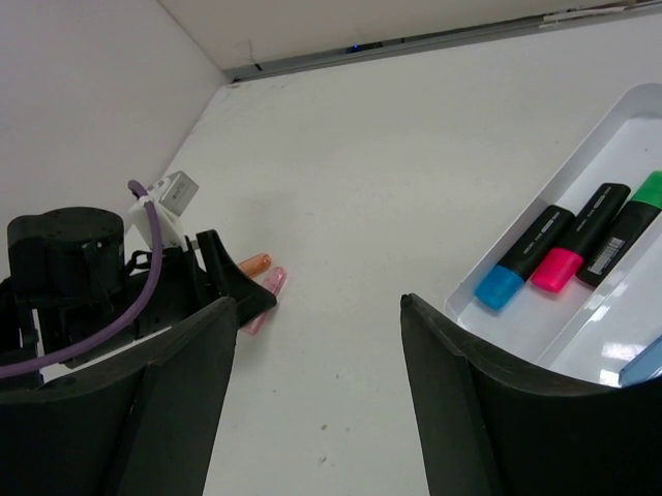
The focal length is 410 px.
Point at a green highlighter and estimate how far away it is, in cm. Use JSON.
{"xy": [642, 209], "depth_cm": 30.4}
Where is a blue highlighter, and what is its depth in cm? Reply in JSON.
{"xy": [530, 250], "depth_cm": 33.5}
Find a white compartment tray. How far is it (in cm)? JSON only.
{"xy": [582, 333], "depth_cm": 29.9}
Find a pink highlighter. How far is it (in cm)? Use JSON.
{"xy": [274, 281], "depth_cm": 48.0}
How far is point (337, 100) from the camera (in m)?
0.60
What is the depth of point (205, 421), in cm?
11.1
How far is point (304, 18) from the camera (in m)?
0.64
